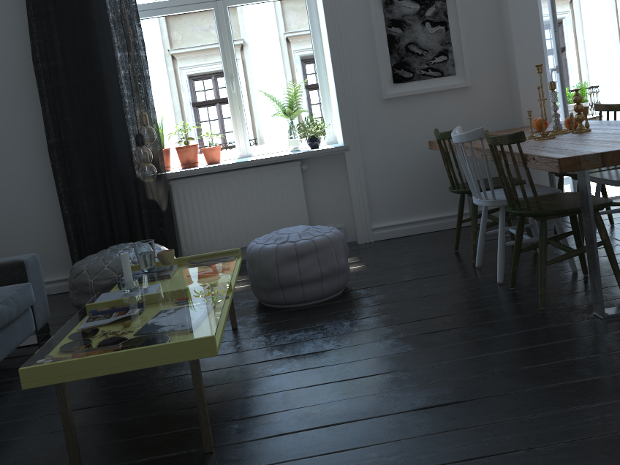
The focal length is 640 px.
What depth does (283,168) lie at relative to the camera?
4901 millimetres

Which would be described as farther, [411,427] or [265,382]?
[265,382]

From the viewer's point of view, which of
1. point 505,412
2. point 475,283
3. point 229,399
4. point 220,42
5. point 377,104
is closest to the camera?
point 505,412

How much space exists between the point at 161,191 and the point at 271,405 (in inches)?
102

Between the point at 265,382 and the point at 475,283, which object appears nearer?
the point at 265,382

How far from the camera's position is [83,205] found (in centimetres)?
469

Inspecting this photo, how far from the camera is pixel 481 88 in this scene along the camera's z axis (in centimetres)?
485

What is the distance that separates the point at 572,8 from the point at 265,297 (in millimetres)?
11966

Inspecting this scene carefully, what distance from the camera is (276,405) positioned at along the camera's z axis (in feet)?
8.04

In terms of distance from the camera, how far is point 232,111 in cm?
525

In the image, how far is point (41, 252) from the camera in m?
4.90

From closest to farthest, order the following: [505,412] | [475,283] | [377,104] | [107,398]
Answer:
[505,412]
[107,398]
[475,283]
[377,104]

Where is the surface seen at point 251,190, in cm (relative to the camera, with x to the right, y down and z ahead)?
(-44, -32, 492)

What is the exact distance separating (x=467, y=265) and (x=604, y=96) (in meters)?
11.1

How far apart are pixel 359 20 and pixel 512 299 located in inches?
100

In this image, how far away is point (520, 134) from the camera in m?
2.79

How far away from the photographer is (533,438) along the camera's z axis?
1.95 meters

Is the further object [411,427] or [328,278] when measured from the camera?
[328,278]

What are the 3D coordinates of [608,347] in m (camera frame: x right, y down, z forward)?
(1.13, 0.43, 2.47)

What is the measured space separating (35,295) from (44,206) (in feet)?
4.35

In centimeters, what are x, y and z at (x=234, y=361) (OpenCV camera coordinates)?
(-34, 57, 297)

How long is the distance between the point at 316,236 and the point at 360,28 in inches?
75.7

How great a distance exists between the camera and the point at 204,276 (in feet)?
29.5
